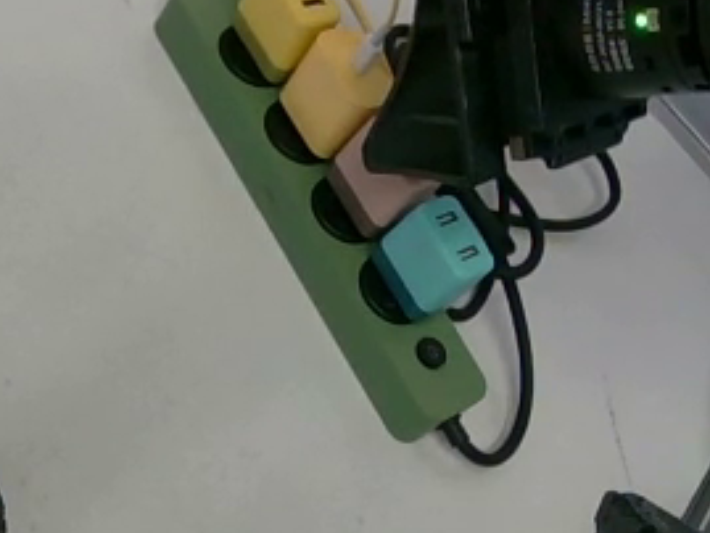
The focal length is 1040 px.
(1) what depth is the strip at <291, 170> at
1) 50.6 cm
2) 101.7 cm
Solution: 1
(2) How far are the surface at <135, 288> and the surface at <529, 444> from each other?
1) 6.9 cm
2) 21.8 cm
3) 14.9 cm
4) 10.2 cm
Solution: 2
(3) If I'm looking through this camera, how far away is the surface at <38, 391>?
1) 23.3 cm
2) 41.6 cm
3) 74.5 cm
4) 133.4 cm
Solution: 2
